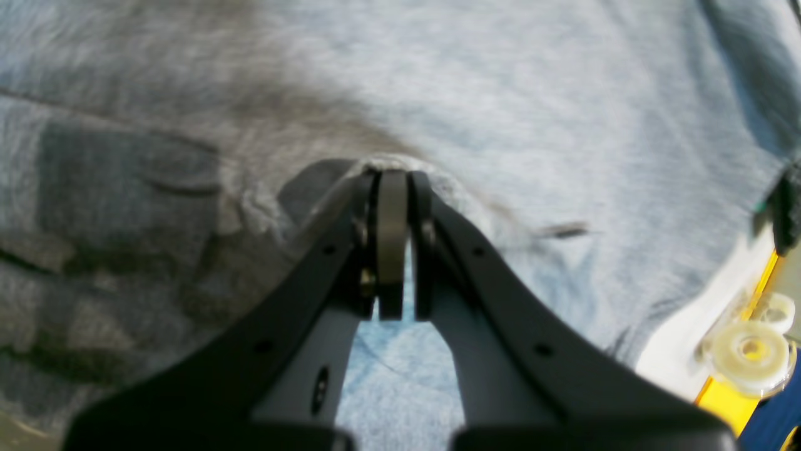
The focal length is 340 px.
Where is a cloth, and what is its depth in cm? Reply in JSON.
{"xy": [596, 111], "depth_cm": 18.5}
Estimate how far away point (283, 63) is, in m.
0.117
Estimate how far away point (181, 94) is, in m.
0.107
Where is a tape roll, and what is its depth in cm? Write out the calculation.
Location: (749, 349)
Opposite edges: (730, 382), (773, 329)
Apparent span = sqrt((773 - 730)^2 + (382 - 329)^2) = 68 px
Actual span ≈ 6.1 cm
Depth = focal length * actual span / apparent span = 340 * 6.1 / 68 = 30.5 cm
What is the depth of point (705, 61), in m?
0.215
